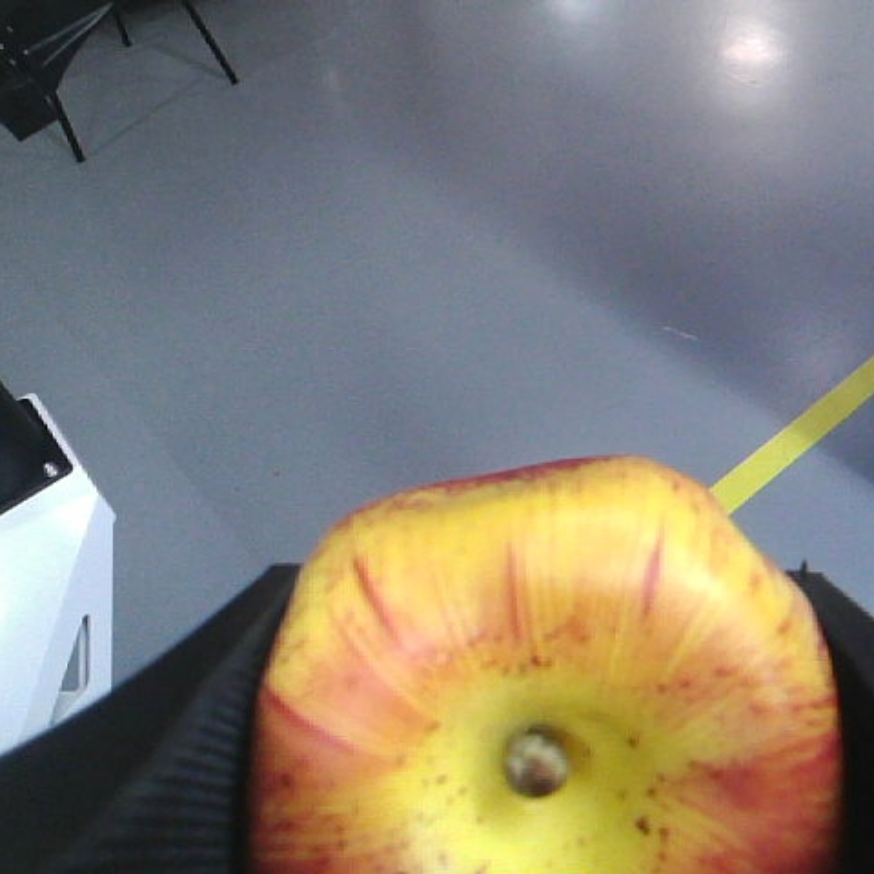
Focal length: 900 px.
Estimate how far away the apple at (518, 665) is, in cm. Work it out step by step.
Real span ~ 5.7 cm
Edge pixels: (268, 665), (829, 665)
Span in the image = 829 - 268 = 561 px
Depth = focal length * real span / span in the image = 900 * 5.7 / 561 = 9.1 cm
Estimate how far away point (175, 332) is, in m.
1.782
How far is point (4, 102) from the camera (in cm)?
40.1
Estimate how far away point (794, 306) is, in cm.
167.8
